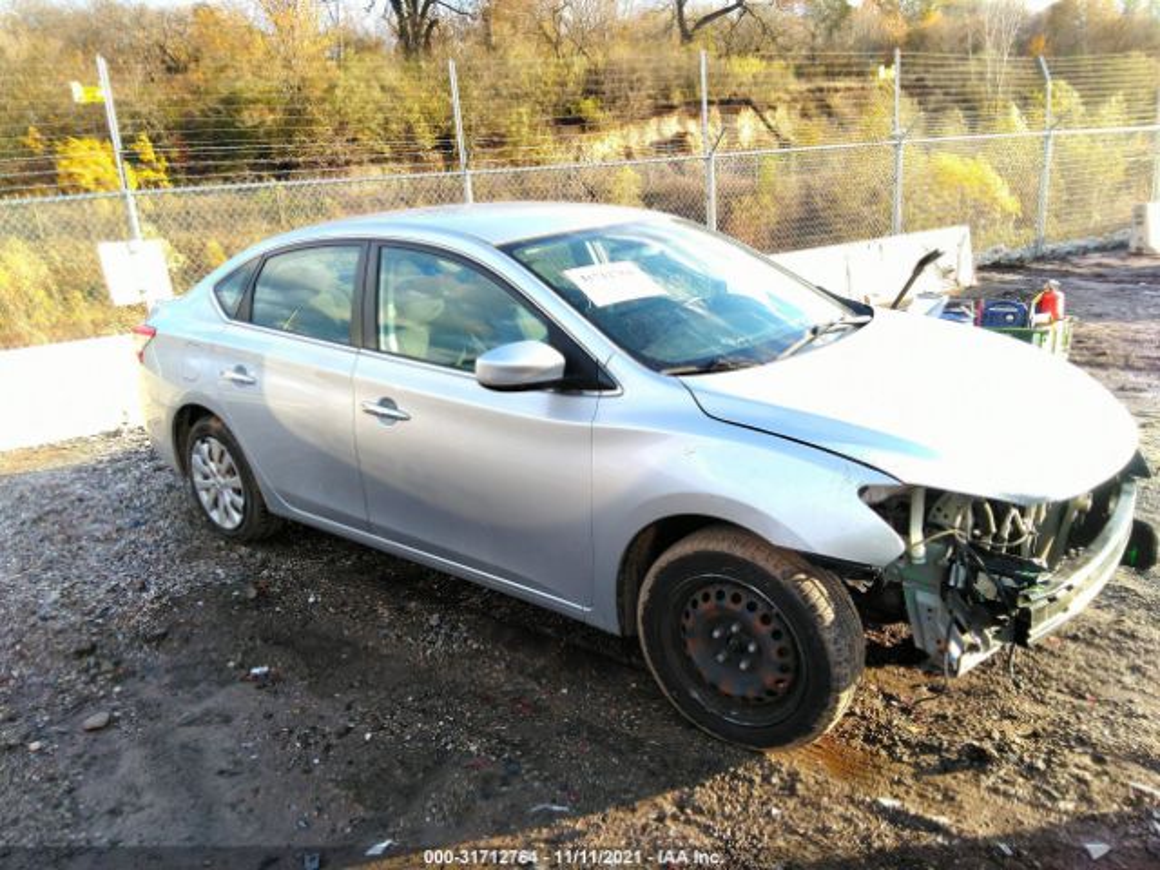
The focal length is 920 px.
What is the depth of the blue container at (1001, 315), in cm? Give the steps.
Edges: (980, 315), (1029, 313)
Actual size: about 32.2 cm
Apparent size = sqrt((1029 - 980)^2 + (315 - 313)^2) = 49 px
Distance from the camera = focal length * actual size / apparent size = 920 * 32.2 / 49 = 604.6 cm
